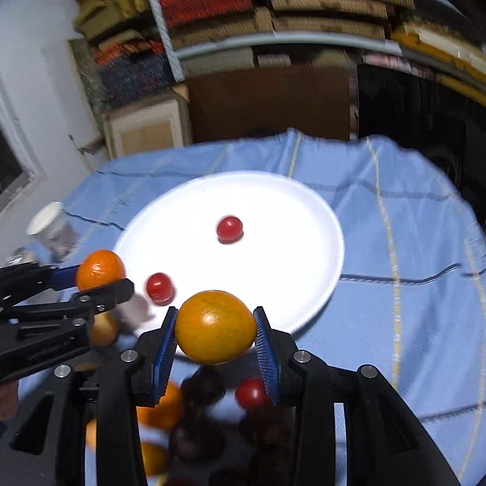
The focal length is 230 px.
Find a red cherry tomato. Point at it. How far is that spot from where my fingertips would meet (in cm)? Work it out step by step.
Where the fingertips would meet: at (218, 318), depth ~ 12.9 cm
Red cherry tomato: at (230, 227), depth ~ 25.6 cm
Ahead = object depth - fingertip depth = 25.6 - 12.9 = 12.7 cm
Right of the fingertips ~ 1.4 cm
Down from the fingertips ~ -6.8 cm
Distance = sqrt(ahead**2 + right**2 + down**2) = sqrt(12.7**2 + 1.4**2 + (-6.8)**2) = 14.5 cm
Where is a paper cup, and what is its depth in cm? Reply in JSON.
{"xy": [50, 227], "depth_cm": 28.3}
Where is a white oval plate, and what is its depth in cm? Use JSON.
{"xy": [285, 265], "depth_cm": 23.4}
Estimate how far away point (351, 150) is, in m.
0.362
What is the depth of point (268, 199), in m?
0.297
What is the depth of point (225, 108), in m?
1.019
